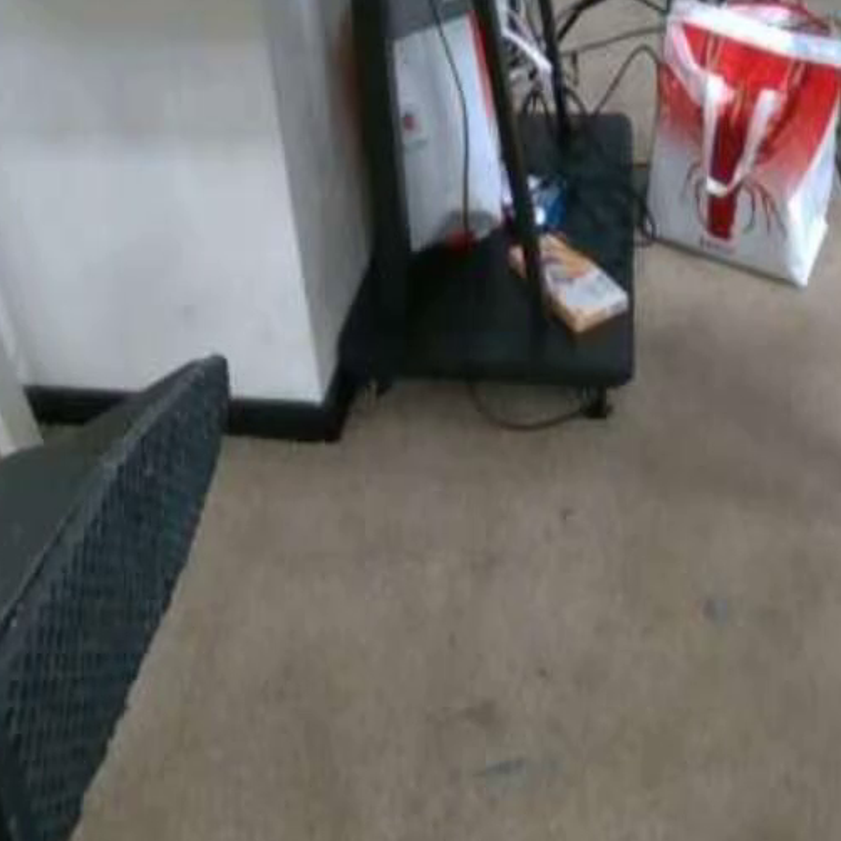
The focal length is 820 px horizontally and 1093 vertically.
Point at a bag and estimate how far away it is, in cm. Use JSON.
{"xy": [751, 74], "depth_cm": 124.1}
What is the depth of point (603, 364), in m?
1.094
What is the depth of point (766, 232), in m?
1.301
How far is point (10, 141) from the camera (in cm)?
99.2
